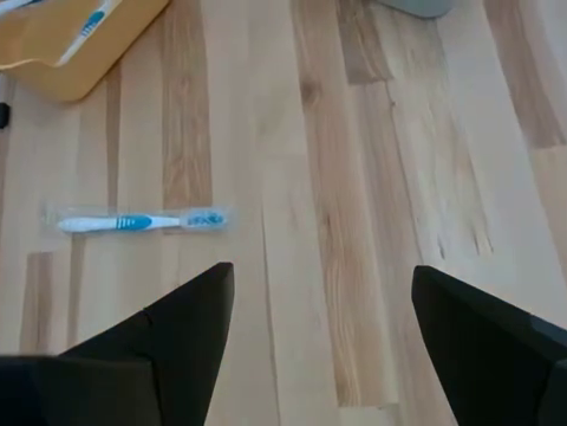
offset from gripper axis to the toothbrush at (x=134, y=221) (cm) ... 14 to the left, 7 down
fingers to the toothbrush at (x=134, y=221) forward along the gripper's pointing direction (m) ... 0.21
